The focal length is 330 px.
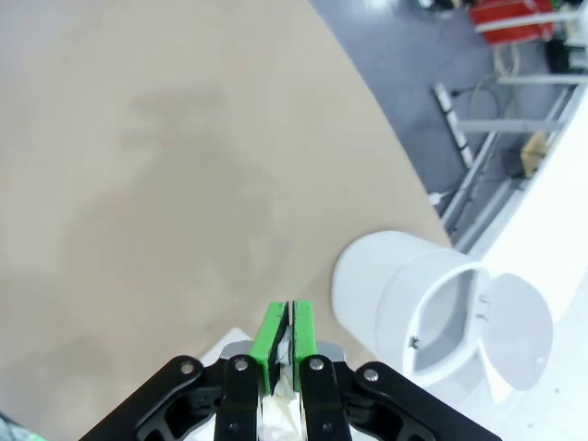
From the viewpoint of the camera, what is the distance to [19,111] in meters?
0.218

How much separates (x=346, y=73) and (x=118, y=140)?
9.51 inches

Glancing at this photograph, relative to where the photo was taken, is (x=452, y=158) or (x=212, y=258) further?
(x=452, y=158)

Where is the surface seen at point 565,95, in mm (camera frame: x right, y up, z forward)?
(2450, 1150, 2163)

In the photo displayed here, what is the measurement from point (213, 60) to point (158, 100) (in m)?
0.063

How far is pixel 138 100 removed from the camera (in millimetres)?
265

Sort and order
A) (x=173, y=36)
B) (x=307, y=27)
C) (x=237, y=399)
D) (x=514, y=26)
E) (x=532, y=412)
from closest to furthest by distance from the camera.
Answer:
(x=237, y=399)
(x=173, y=36)
(x=307, y=27)
(x=532, y=412)
(x=514, y=26)

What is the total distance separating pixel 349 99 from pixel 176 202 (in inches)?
8.27

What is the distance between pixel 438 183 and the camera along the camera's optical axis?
1.642 meters

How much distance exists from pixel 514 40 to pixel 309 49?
6.199 feet

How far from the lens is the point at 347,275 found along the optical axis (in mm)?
364

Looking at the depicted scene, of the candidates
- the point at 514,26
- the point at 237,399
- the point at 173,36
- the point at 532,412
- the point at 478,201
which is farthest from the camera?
the point at 478,201

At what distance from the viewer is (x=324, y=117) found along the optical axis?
0.342 m

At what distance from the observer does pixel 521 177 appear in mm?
1938

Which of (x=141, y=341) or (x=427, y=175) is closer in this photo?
(x=141, y=341)

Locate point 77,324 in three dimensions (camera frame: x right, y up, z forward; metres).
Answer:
(-0.220, -0.104, 0.279)

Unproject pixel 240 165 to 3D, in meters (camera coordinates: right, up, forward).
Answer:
(-0.051, 0.053, 0.318)

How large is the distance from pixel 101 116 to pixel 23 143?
8.1cm

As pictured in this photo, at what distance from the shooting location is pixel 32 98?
0.726 feet

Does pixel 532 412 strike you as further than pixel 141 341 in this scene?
Yes

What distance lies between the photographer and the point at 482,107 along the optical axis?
5.537ft

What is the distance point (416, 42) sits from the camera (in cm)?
141.4

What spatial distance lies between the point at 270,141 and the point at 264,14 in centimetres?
13.3
